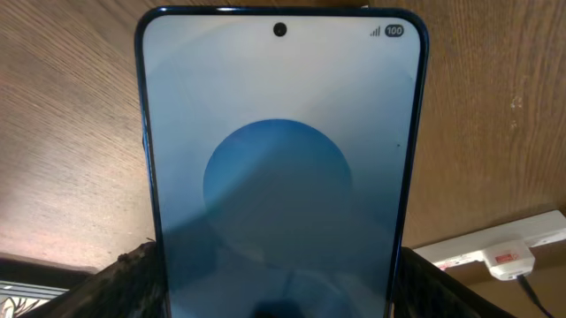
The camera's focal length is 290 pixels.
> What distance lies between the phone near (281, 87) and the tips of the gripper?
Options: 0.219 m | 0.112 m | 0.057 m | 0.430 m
0.057 m
